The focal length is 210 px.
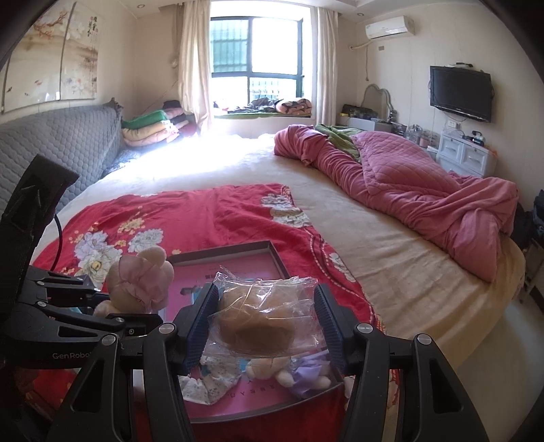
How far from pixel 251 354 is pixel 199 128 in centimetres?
275.8

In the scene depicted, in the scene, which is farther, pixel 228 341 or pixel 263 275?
pixel 263 275

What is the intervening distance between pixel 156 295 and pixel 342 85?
356.9 cm

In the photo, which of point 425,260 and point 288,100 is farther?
point 288,100

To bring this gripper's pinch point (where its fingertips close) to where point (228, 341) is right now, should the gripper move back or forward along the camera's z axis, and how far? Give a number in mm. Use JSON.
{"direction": "back", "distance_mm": 38}

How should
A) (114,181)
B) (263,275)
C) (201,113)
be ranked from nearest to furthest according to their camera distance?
(263,275)
(114,181)
(201,113)

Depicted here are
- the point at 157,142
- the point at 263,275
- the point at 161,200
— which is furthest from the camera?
the point at 157,142

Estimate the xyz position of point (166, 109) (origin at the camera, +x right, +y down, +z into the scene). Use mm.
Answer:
(-1195, -1446, 1951)

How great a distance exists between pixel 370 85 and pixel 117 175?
339.5cm

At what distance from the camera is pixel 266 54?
2656 millimetres

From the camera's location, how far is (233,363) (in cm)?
22.5

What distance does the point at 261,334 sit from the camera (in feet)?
0.293

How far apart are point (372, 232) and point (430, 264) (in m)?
0.178

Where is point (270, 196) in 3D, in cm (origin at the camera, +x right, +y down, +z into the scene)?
(0.7, -11.9, 67.6)

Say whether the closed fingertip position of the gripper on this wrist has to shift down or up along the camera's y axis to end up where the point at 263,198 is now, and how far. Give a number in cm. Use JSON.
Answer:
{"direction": "up", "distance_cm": 14.5}

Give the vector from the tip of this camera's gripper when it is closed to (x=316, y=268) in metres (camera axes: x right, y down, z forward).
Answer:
(0.091, 0.031, 0.259)

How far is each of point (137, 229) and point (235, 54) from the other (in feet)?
11.856

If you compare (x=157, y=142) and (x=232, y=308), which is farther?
(x=157, y=142)

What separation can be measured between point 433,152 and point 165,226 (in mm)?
2192

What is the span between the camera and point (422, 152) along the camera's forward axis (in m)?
0.724

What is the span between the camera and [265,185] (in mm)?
726

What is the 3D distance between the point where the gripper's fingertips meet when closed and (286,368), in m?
0.146

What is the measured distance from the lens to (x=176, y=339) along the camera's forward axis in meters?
0.067

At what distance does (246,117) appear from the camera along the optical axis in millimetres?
2633

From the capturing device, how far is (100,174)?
1.096 meters

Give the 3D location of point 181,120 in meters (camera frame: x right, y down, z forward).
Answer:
(-1.032, -1.333, 2.082)

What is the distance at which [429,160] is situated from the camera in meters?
0.670
